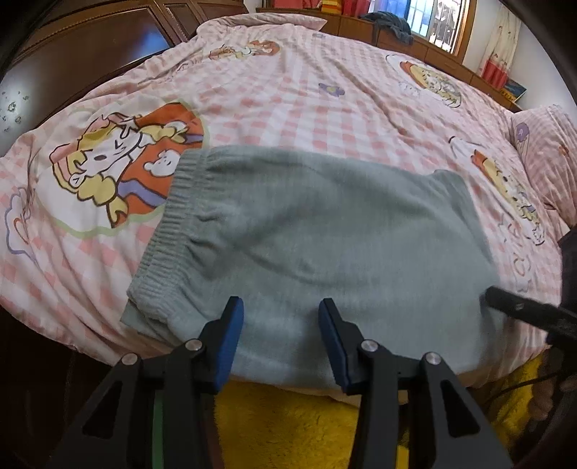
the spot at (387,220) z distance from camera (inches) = 6.2
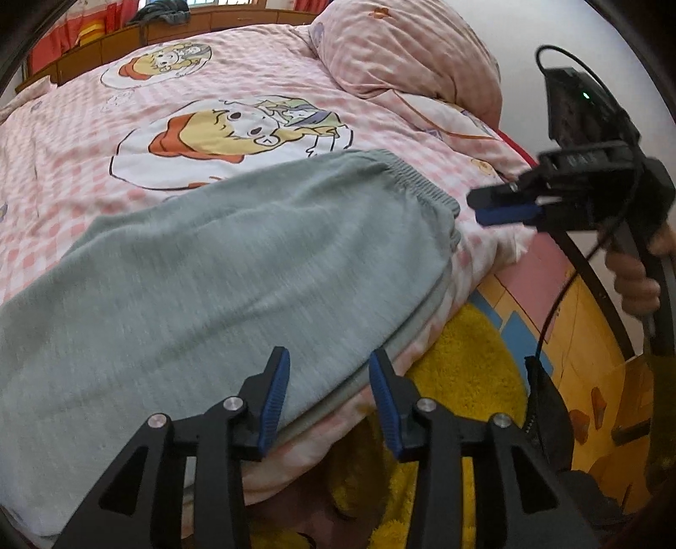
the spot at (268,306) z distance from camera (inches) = 6.2
